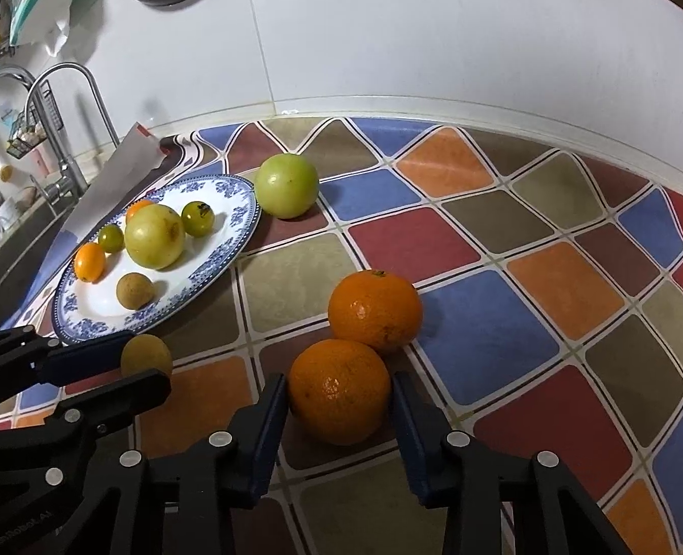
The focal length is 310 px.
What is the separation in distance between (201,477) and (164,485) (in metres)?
0.013

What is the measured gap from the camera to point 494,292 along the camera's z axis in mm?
164

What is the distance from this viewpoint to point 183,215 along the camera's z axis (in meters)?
0.224

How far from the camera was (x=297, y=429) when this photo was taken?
0.124 meters

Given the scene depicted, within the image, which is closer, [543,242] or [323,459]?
[323,459]

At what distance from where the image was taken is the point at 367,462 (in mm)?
110

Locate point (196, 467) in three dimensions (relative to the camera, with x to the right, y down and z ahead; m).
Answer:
(-0.036, 0.046, 0.061)

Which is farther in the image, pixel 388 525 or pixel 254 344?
pixel 254 344

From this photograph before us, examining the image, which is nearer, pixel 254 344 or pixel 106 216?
pixel 254 344

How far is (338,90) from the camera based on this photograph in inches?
11.40

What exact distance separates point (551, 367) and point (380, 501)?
103 mm

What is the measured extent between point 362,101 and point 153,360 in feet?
0.972

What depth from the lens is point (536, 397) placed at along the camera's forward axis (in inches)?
4.60

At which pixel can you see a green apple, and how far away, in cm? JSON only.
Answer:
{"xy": [286, 185], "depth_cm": 21.2}

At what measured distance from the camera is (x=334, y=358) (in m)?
0.107

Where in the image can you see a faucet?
(55, 142)

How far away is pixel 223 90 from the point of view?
0.330 meters

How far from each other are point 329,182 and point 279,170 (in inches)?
2.71

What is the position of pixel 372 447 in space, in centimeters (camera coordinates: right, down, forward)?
(1.3, 6.9, 11.5)
